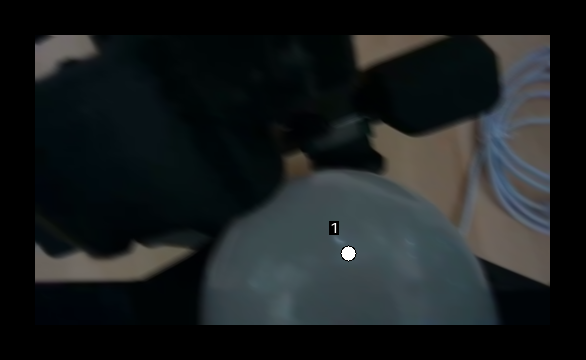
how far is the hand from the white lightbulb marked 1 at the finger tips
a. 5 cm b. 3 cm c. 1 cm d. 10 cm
a

